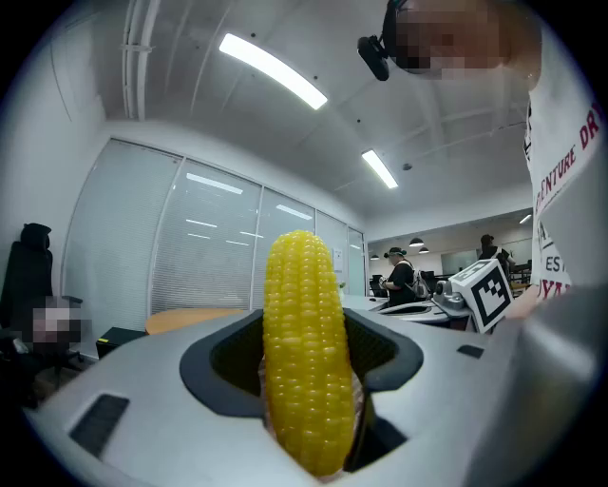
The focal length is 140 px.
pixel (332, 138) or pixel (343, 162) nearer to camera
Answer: pixel (332, 138)
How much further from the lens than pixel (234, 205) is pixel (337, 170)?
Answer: ~138cm
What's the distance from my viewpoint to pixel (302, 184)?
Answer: ~252cm
